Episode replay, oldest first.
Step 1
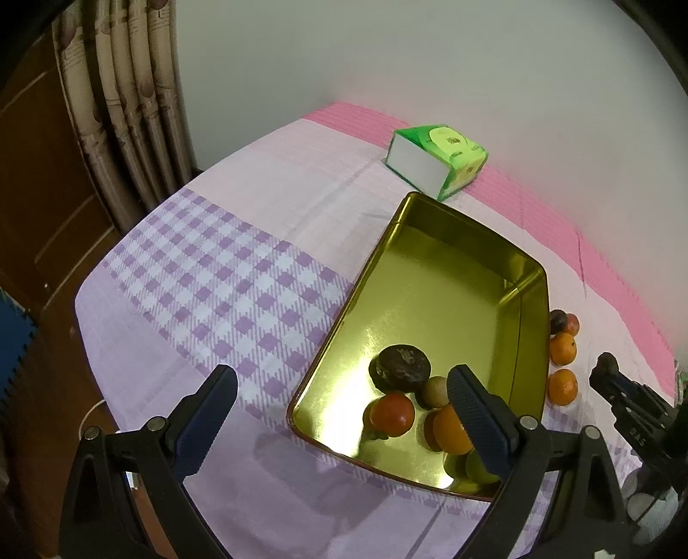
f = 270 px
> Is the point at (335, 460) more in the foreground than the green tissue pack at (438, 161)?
Yes
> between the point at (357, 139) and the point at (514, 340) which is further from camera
point at (357, 139)
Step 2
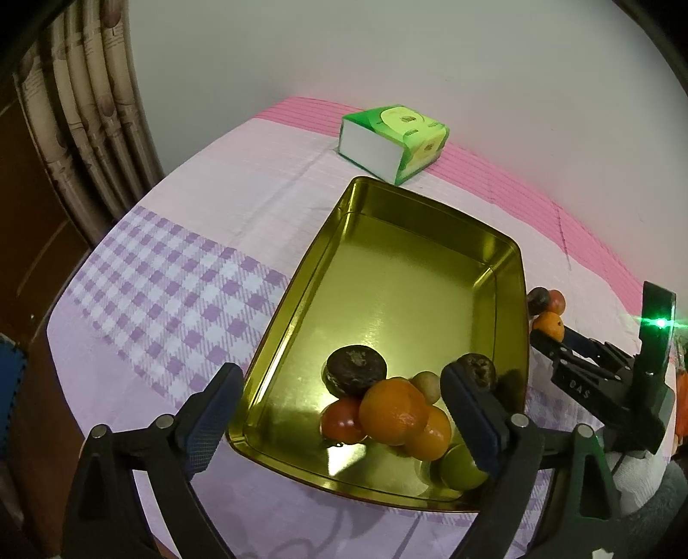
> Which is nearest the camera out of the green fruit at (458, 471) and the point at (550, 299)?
green fruit at (458, 471)
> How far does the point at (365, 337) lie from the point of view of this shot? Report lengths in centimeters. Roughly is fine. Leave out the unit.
20
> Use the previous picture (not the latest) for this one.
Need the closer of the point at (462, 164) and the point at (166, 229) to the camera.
point at (166, 229)
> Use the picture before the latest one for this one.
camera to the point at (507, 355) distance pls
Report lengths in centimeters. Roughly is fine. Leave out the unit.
22
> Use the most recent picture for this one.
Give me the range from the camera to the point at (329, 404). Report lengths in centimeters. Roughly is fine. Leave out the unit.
17
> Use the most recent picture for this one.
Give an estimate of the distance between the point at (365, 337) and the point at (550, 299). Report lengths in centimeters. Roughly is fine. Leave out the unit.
20
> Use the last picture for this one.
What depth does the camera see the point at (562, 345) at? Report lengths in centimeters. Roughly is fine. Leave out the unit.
17
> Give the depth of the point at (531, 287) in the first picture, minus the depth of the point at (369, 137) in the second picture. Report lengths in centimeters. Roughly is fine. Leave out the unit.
-4
